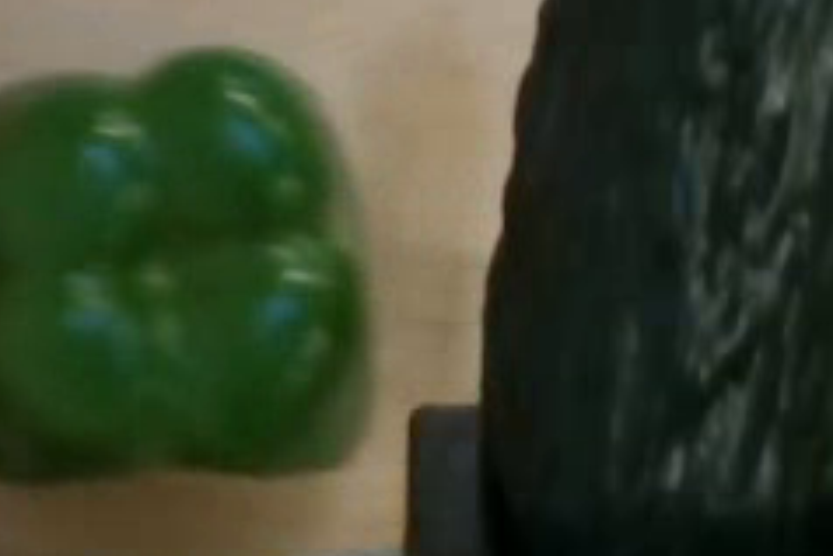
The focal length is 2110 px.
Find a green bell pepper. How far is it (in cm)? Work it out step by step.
Pixel: (169, 312)
Edges: (152, 73), (164, 464)
Apparent size = sqrt((164 - 152)**2 + (464 - 73)**2) = 391 px
Real size ~ 5.5 cm
Distance from the camera = focal length * real size / apparent size = 2110 * 5.5 / 391 = 29.7 cm
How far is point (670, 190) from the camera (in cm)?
14.8
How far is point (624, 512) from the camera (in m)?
0.15
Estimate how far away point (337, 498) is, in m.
0.35
